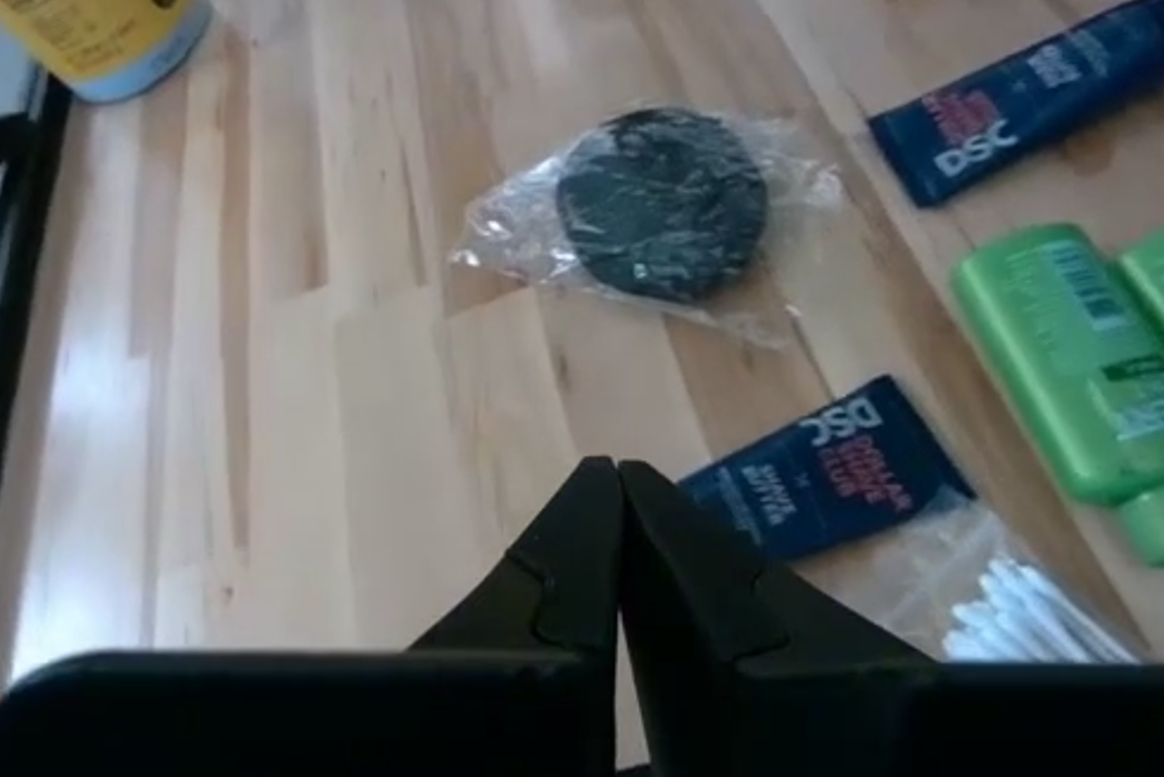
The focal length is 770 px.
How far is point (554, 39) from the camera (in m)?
0.375
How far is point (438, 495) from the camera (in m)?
0.281
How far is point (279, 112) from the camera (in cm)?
42.6
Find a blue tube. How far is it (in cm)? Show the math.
Pixel: (951, 139)
Edges: (1040, 44), (1081, 125)
Size in the image = sqrt((1081 - 1040)**2 + (125 - 44)**2) = 91 px
True size ~ 3.1 cm
Depth = focal length * true size / size in the image = 770 * 3.1 / 91 = 26.2 cm
